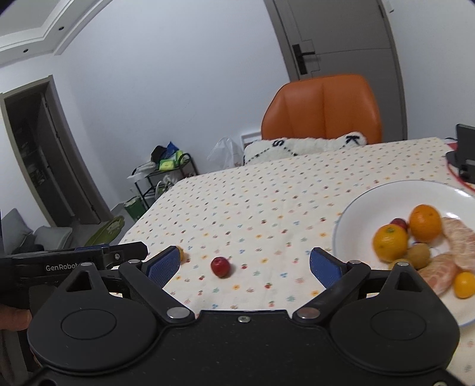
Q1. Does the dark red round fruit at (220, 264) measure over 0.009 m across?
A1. Yes

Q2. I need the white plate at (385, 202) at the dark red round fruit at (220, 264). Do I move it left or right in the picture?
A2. left

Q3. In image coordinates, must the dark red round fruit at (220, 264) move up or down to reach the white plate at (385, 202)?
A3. up

